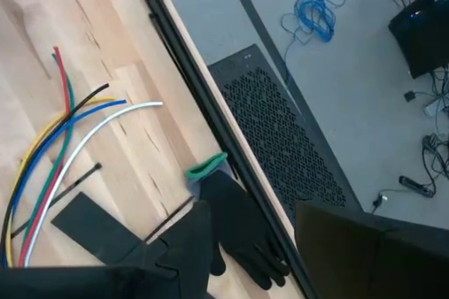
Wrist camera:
Only counting the approach direction, the green cuff near (x=207, y=166) is forward of the fingertip plane by 0.30 m.
Relative to the end effector, the green cuff near (x=207, y=166) falls on the left.
